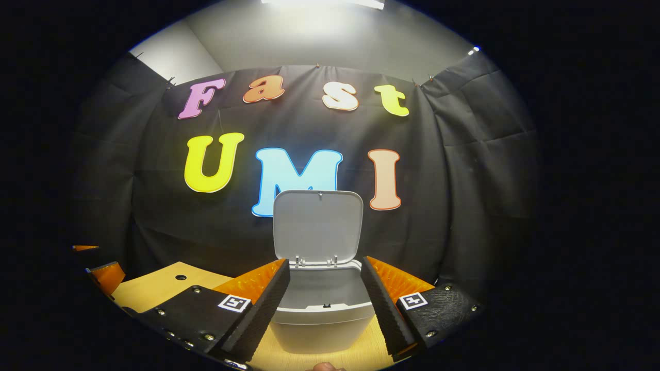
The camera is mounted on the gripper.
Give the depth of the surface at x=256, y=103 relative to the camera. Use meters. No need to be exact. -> 0.63 m
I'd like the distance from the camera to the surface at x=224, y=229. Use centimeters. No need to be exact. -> 56 cm
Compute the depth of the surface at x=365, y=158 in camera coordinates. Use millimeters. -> 681 mm
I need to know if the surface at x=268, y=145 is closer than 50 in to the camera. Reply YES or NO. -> YES
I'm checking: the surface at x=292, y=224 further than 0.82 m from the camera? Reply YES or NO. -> NO
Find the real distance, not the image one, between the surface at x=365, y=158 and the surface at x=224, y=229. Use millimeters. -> 681 mm
